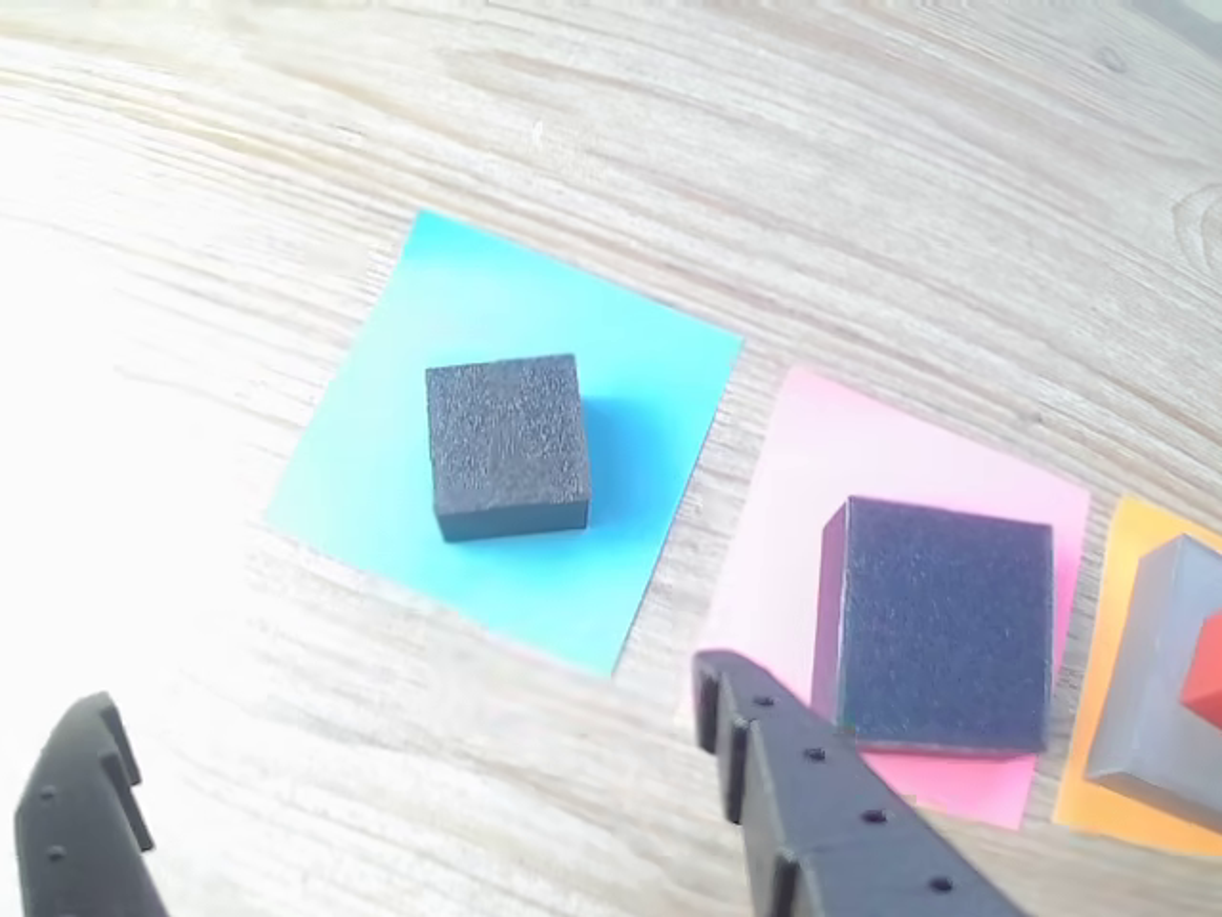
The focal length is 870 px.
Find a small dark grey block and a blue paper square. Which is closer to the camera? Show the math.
Small dark grey block: at (506, 434), depth: about 25.1 cm
Blue paper square: at (472, 297), depth: about 29.3 cm
Compare the depths: 25.1 < 29.3
Closer: small dark grey block
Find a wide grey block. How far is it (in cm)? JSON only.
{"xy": [1156, 753], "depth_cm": 21.6}
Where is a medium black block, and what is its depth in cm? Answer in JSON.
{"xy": [936, 597], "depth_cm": 23.5}
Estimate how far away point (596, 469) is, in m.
0.271
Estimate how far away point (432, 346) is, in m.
0.286
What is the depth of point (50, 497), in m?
0.256
